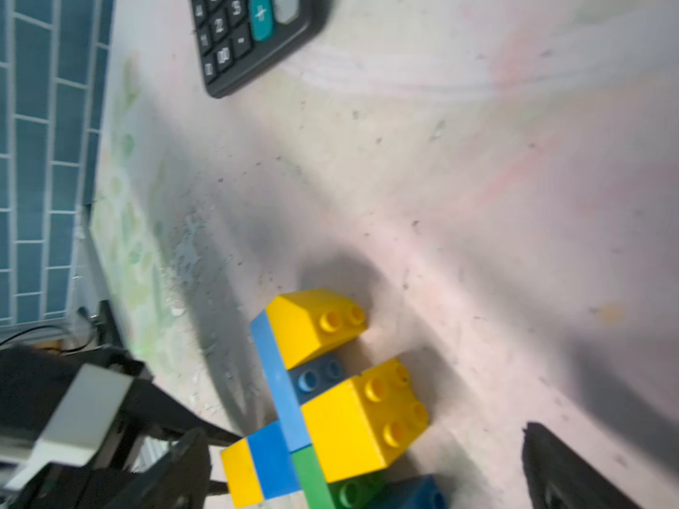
Is the calculator seen at 259,5 left or right of the gripper, and by how much (cm)? Round it. Count right as positive.

-6

hmm, the green brick seen at 335,501... left of my hand or right?

left

Given the gripper's current pointing direction, how far ahead of the fingertips is the yellow brick seen at 367,418 (cm)? Round it.

2

the depth at the green brick seen at 335,501 (cm)? Round it.

13

Along the approach direction, how far is the calculator seen at 259,5 past the fingertips (cm)? Round it.

16

How much should the hand move up or down, in its own frame, to line up with the calculator seen at 259,5 (cm)? Round it. Count up as positive.

13

The green brick seen at 335,501 relative to the end effector axis, up/down, as seen from the wrist camera (cm)? Round it. Positive means up.

-6

